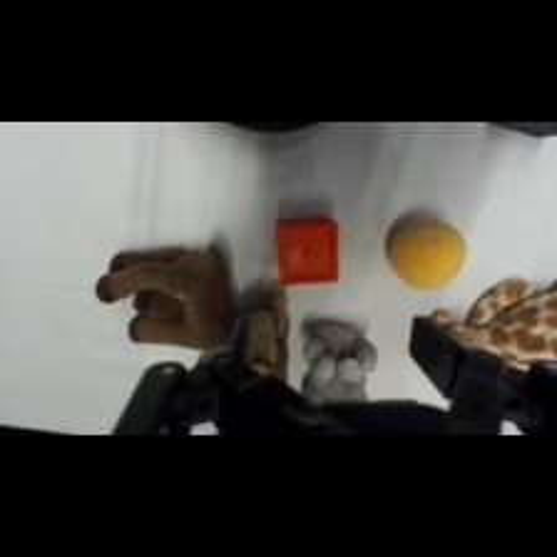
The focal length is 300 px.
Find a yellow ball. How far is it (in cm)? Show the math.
Location: (426, 257)
Edges: (428, 222), (428, 287)
Apparent span = 287 - 222 = 65 px
Actual span ≈ 6.2 cm
Depth = focal length × actual span / apparent span = 300 × 6.2 / 65 = 28.6 cm
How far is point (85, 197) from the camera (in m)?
0.32
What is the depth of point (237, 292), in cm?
34.9
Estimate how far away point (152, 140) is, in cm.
29.9
